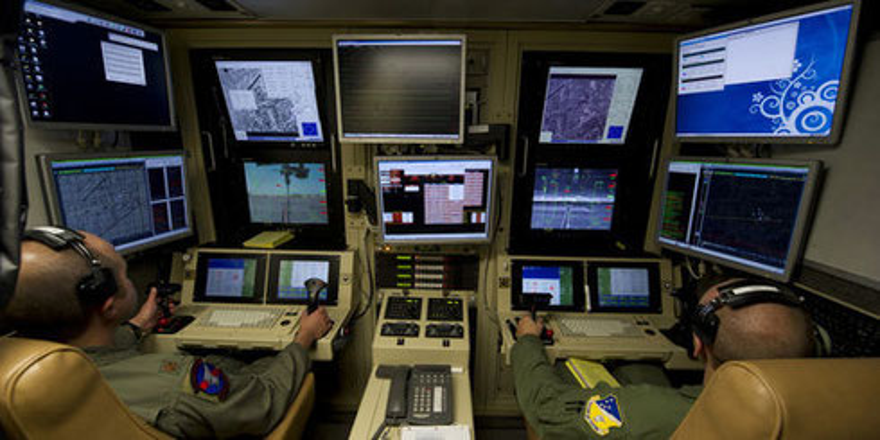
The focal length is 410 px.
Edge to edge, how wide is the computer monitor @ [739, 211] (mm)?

roughly 393 millimetres

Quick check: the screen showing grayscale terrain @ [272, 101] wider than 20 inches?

no

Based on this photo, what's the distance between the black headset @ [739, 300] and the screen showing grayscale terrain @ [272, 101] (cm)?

roughly 137.8 centimetres

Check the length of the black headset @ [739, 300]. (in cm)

roughly 18.8 centimetres

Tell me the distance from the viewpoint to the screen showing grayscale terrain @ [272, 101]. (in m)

roughly 1.368 metres

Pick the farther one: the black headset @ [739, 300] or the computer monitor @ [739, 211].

the computer monitor

